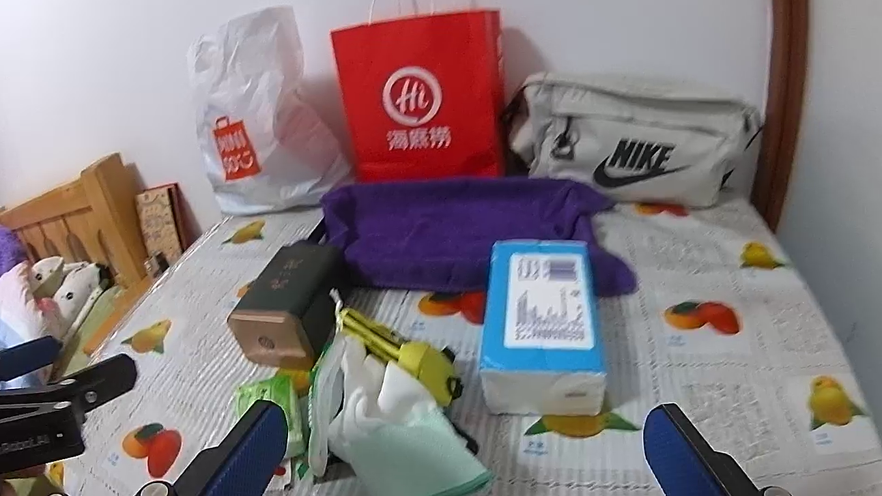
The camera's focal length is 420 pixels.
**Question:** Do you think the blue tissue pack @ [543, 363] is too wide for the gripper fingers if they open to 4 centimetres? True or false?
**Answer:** True.

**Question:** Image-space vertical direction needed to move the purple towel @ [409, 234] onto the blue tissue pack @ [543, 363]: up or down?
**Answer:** Down.

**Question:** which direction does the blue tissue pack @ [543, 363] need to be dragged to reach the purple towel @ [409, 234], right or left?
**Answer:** Left.

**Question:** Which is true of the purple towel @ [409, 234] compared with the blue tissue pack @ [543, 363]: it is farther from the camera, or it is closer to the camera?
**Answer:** Farther.

